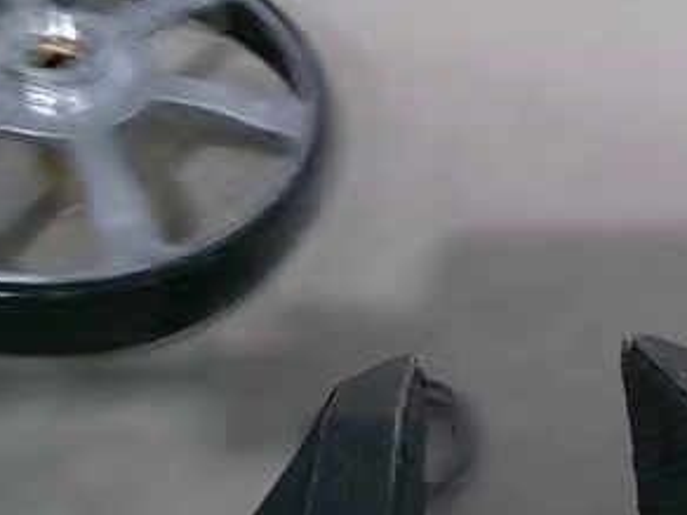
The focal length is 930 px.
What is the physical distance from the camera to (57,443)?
0.410 ft

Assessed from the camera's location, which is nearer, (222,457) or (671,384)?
(671,384)

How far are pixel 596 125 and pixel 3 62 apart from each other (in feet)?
0.313

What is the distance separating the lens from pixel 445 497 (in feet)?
0.361

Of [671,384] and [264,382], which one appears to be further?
[264,382]

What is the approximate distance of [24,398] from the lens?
0.426 feet

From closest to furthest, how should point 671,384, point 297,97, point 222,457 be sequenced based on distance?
1. point 671,384
2. point 222,457
3. point 297,97

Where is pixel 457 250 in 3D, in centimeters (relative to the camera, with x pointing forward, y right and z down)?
(14.2, 1.8, -0.1)

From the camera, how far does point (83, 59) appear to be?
0.503 feet

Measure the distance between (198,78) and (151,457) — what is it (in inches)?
2.77

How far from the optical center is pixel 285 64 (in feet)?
0.531

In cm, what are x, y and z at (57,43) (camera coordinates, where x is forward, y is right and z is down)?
(15.4, -4.5, -3.4)

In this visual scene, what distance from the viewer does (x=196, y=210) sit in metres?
0.149

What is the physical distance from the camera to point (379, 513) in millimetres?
68

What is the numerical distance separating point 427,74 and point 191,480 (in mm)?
83

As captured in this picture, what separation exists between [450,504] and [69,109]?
8.5 cm

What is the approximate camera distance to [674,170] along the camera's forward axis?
14.6 cm

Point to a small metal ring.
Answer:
(452, 429)
